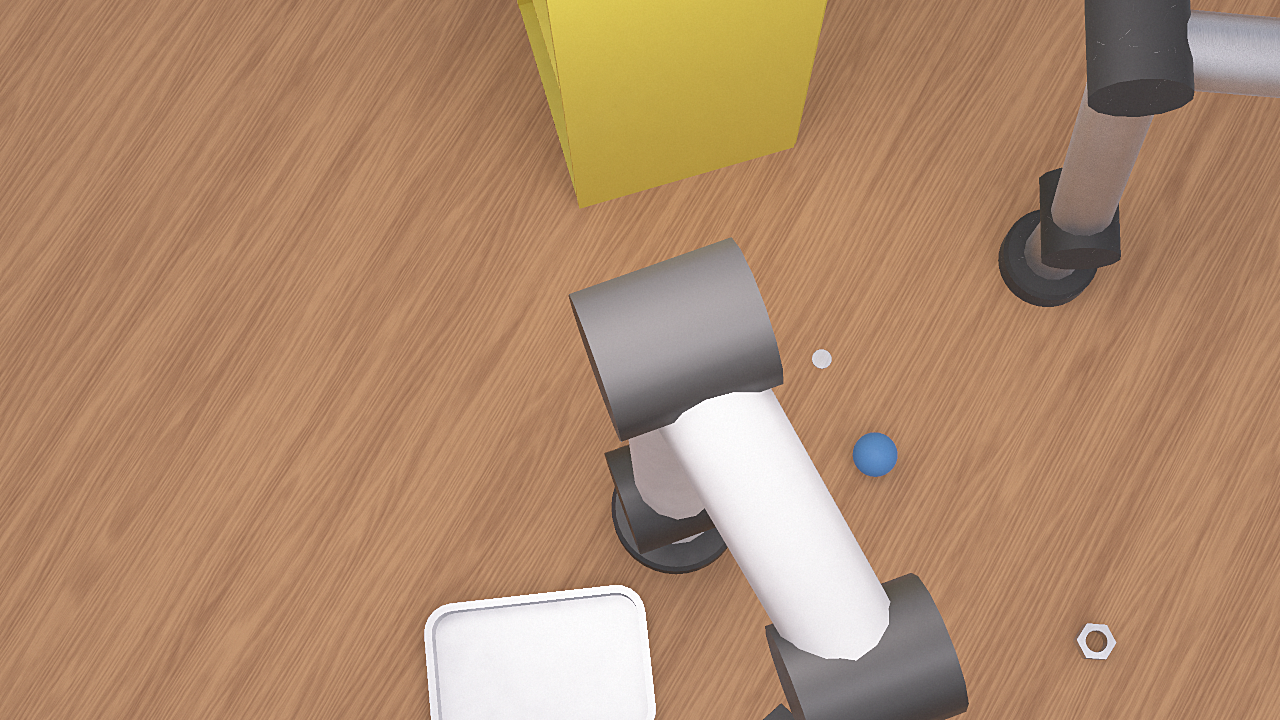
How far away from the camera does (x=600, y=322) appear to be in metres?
0.969

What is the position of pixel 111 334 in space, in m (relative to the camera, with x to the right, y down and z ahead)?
(-0.526, -0.025, 1.698)

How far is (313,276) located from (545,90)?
0.988ft

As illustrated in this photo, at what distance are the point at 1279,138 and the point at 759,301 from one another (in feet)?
3.191

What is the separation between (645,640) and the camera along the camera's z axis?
159.4 centimetres

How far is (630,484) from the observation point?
4.701 feet

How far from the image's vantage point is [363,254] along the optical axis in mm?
1712

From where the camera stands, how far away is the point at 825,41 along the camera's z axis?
1.756 metres

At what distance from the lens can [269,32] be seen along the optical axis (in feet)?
5.795

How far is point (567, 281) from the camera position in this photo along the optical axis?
1.703 metres

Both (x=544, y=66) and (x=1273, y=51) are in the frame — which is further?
(x=544, y=66)

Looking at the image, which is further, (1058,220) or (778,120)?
(778,120)

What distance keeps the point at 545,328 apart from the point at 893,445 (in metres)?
0.360

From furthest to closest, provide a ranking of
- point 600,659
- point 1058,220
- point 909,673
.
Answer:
point 600,659 > point 1058,220 > point 909,673

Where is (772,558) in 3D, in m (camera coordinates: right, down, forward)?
(0.080, 0.119, 1.027)

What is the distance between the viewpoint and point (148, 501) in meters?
1.660

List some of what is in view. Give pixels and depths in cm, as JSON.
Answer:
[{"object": "coin", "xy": [821, 359], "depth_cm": 168.0}]

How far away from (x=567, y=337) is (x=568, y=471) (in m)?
0.134
